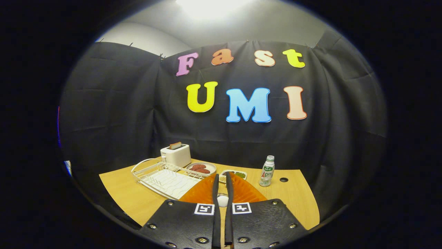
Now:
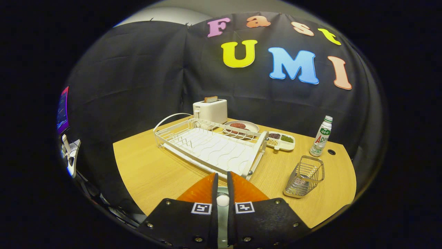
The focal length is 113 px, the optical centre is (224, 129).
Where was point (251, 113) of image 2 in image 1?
[212, 153]
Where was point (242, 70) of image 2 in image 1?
[203, 114]
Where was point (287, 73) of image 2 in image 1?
[241, 116]
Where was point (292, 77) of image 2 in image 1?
[246, 119]
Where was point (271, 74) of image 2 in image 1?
[227, 118]
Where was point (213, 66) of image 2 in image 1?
[179, 109]
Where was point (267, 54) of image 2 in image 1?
[225, 96]
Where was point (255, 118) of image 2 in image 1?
[215, 157]
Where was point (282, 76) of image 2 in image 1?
[237, 119]
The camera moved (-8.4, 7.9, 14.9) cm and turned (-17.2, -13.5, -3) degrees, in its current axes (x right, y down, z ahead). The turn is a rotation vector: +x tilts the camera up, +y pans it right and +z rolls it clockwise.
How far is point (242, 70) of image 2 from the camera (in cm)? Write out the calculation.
Same point in image 1: (203, 114)
Lens distortion: too large to triangulate
Depth ≈ 72.4 cm
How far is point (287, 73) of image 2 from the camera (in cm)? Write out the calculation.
Same point in image 1: (241, 116)
Lens distortion: too large to triangulate
Depth ≈ 57.9 cm
